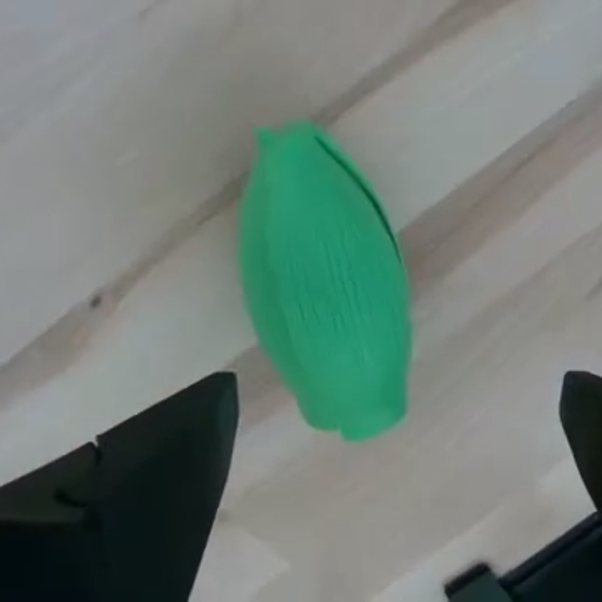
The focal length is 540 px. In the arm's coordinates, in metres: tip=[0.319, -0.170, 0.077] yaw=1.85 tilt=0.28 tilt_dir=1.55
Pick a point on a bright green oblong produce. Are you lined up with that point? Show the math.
Bright green oblong produce: pixel (326, 286)
Going straight down, the gripper lands at: (356, 320)
Gap right in the image ~ -0.007 m
Gap up in the image ~ 0.010 m
Image right, in the arm's axes = (cos(yaw), sin(yaw)) = (cos(1.85), sin(1.85)) = (-0.276, 0.961)
Image up, in the arm's axes = (-sin(yaw), cos(yaw)) = (-0.961, -0.276)
Move = gap right * image right + gap up * image up = -0.007 * (-0.276, 0.961) + 0.010 * (-0.961, -0.276) = (-0.008, -0.009) m
New position = tip + move = (0.319, -0.170) + (-0.008, -0.009) = (0.311, -0.179) m
Distance to move = sqrt((-0.008)**2 + (-0.009)**2) = 0.012 m
Lined up (within 0.02 m)? 0.012 < 0.02, so yes
